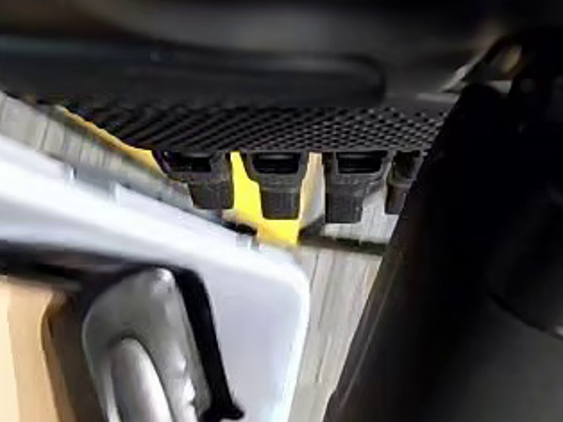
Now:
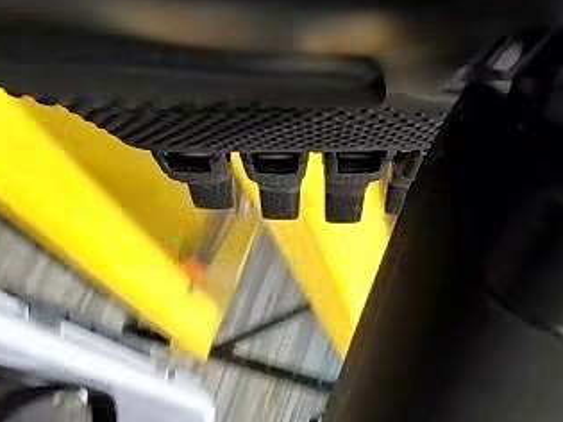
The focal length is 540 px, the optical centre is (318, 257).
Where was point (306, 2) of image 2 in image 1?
on the gripper
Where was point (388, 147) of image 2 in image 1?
on the gripper
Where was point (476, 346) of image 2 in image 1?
on the gripper
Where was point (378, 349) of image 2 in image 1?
on the gripper
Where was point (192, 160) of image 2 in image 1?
on the gripper
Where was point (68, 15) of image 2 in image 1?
on the gripper
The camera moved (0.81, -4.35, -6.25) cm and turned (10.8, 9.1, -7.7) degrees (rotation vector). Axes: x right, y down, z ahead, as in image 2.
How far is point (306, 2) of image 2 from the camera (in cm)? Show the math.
Match in image 1: it moves with the camera, so can't triangulate
Depth ≈ 5.4 cm
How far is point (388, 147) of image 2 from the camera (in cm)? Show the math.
Match in image 1: it moves with the camera, so can't triangulate
Depth ≈ 10.8 cm
